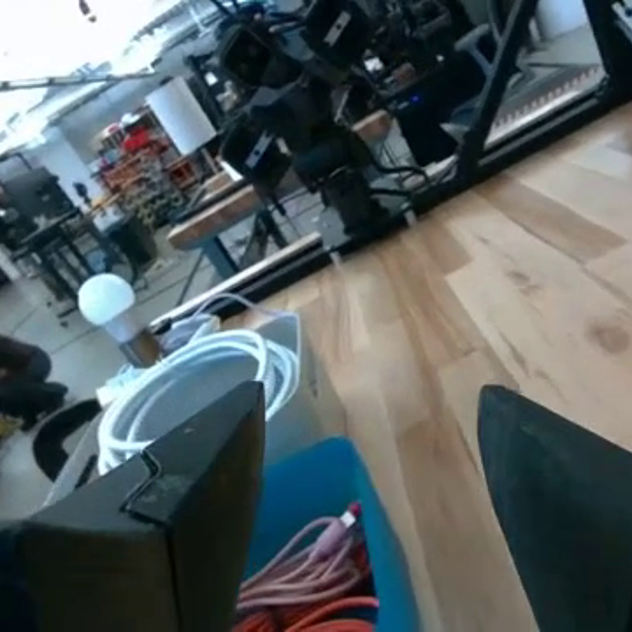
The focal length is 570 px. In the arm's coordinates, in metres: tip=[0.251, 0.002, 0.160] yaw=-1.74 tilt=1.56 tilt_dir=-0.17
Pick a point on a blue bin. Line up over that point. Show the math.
Blue bin: pixel (320, 480)
Going straight down, the gripper lands: below the image
Error right in the image ~ -0.077 m
Error up in the image ~ 0.164 m
Image right, in the arm's axes = (cos(yaw), sin(yaw)) = (cos(-1.74), sin(-1.74)) = (-0.168, -0.986)
Image up, in the arm's axes = (-sin(yaw), cos(yaw)) = (0.986, -0.168)
Move = error right * image right + error up * image up = -0.077 * (-0.168, -0.986) + 0.164 * (0.986, -0.168) = (0.175, 0.048) m
Goal = tip + move = (0.251, 0.002) + (0.175, 0.048) = (0.426, 0.050) m
Distance to move = sqrt(0.175**2 + 0.048**2) = 0.181 m
Already lined up (within 0.02 m)? 0.181 >= 0.02, so no
